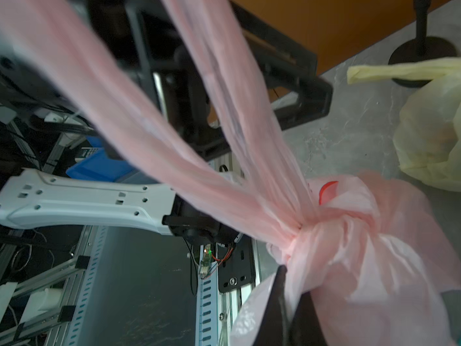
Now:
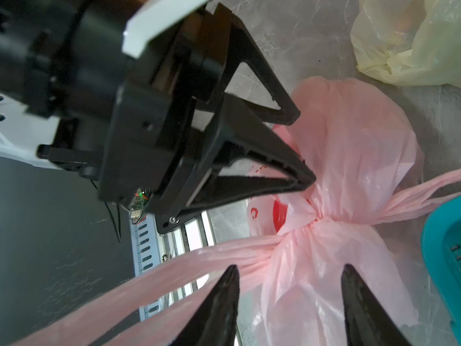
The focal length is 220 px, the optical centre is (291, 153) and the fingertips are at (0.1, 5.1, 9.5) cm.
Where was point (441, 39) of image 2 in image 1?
out of view
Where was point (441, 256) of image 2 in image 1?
out of view
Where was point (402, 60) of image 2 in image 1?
[439, 169]
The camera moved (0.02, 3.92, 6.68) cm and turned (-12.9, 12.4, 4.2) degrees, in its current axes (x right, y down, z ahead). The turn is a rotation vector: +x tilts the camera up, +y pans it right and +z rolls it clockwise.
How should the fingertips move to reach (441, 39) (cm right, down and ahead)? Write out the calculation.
Same point in image 1: out of view, so can't triangulate
Depth by eye ≈ 21.2 cm
Right of the camera ≈ 14.6 cm
Down from the camera ≈ -10.3 cm
From the fingertips = (right, down, depth) − fingertips = (14.6, -10.3, 21.2) − (0.1, 5.1, 9.5) = (14.5, -15.4, 11.7) cm
Between the fingers? no
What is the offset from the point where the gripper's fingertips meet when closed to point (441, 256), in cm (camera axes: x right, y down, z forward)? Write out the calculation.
Same point in image 1: out of view, so can't triangulate
Depth by eye ≈ 16.0 cm
Right of the camera ≈ 11.0 cm
Down from the camera ≈ 7.0 cm
From the fingertips = (right, down, depth) − fingertips = (11.0, 7.0, 16.0) − (0.1, 5.1, 9.5) = (10.9, 1.9, 6.5) cm
Between the fingers? no
